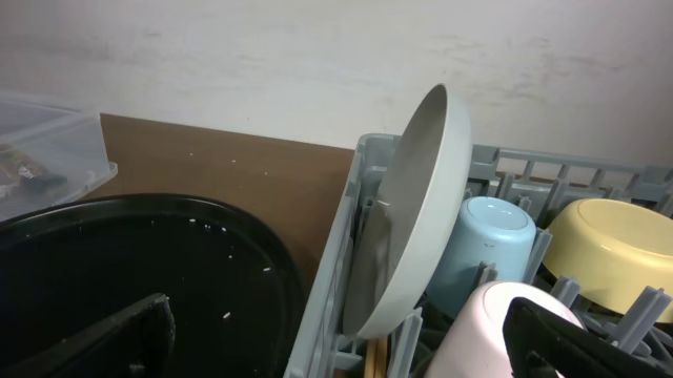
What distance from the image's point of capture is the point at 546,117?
0.541 meters

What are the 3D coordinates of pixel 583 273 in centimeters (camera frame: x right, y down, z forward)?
(21.0, 7.2, 28.4)

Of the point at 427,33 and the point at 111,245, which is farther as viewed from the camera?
the point at 427,33

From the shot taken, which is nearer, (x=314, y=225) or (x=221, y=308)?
(x=221, y=308)

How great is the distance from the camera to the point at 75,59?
0.696 m

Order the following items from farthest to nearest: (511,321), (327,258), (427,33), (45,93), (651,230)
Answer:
1. (45,93)
2. (427,33)
3. (651,230)
4. (327,258)
5. (511,321)

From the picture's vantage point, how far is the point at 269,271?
13.61 inches

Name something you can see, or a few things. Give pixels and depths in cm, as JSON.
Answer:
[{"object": "rack", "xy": [327, 282], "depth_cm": 19.1}]

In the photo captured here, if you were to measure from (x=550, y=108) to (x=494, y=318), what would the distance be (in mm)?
479

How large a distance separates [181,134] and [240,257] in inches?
15.74

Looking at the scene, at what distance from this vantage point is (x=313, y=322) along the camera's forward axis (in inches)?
6.40

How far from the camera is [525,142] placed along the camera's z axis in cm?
56.8

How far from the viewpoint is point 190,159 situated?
1.878 ft

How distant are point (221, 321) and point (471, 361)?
0.205 meters

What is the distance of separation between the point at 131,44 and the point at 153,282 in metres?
0.536

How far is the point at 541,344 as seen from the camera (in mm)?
79

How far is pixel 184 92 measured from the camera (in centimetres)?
67.4

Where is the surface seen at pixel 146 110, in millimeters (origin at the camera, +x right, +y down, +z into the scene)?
(-394, -163, 715)
